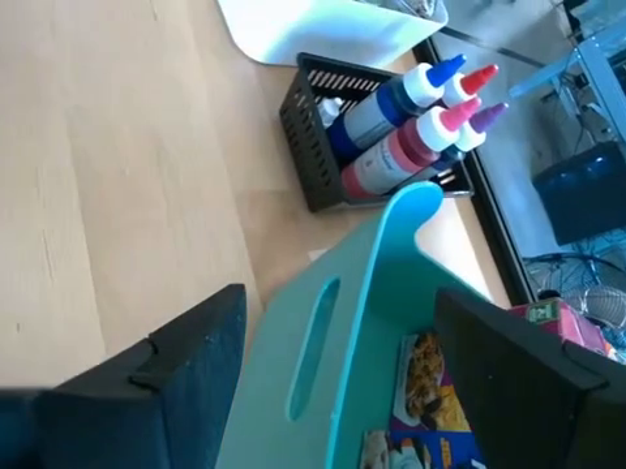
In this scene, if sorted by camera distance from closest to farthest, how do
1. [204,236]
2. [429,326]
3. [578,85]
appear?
[204,236], [429,326], [578,85]

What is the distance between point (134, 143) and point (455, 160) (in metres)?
0.225

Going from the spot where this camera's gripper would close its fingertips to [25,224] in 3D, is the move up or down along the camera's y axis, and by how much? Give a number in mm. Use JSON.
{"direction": "up", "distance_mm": 23}

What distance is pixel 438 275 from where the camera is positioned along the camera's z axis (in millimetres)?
262

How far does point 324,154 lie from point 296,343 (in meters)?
0.139

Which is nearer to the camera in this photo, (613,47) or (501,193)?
(501,193)

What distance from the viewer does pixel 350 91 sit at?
1.115ft

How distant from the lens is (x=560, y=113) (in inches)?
122.19

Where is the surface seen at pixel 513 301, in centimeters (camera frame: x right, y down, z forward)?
(20.6, 6.9, 43.8)

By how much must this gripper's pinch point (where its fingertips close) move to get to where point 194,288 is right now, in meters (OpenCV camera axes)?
(-0.077, 0.013, 0.133)

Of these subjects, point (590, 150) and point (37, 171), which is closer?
point (37, 171)

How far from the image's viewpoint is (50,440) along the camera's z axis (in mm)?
36

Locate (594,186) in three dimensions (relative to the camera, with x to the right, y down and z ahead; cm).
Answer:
(162.3, -27.5, 245.7)

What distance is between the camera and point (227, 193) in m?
0.278

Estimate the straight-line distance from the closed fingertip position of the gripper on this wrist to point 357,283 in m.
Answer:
0.053

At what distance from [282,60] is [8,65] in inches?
7.52

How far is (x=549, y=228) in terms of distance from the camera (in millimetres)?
2525

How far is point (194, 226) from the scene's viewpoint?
256mm

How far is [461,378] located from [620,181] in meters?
2.838

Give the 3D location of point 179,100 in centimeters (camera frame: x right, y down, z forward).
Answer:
(-8.9, -8.9, 28.0)

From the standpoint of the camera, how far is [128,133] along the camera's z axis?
25.1 cm

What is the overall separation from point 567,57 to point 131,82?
3.353m

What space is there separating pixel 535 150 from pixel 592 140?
0.434m

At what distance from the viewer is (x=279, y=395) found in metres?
0.174

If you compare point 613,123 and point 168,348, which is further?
point 613,123

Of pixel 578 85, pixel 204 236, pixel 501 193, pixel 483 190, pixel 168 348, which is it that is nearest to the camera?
pixel 168 348

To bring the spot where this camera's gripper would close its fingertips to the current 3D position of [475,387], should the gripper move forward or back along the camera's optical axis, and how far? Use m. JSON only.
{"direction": "back", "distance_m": 0.022}
